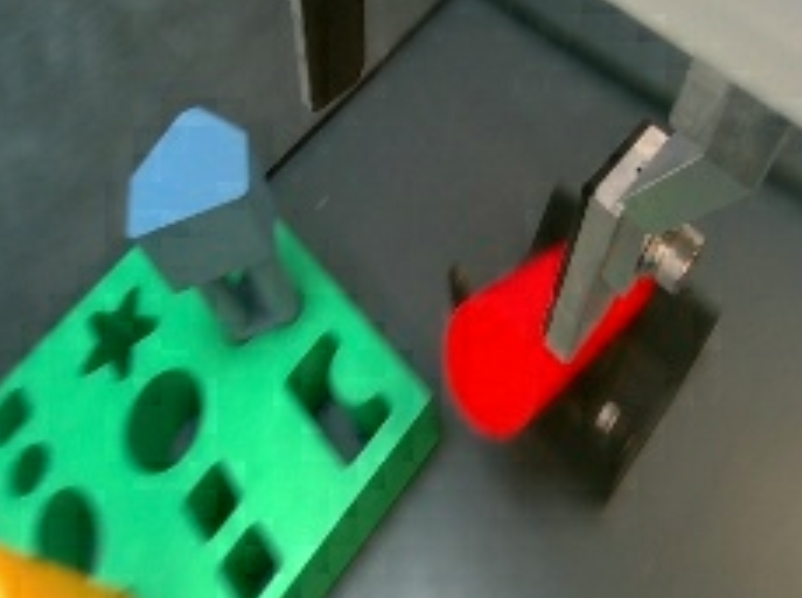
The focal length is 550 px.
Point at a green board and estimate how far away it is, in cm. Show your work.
Pixel: (229, 487)
Opposite edges: (59, 330), (321, 592)
Apparent size = sqrt((321 - 59)**2 + (592 - 330)**2) = 371 px
Real size ~ 23.4 cm
Distance from the camera = focal length * real size / apparent size = 550 * 23.4 / 371 = 34.7 cm
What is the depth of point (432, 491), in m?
0.346
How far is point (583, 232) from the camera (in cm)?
11.0
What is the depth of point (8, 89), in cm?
39.6
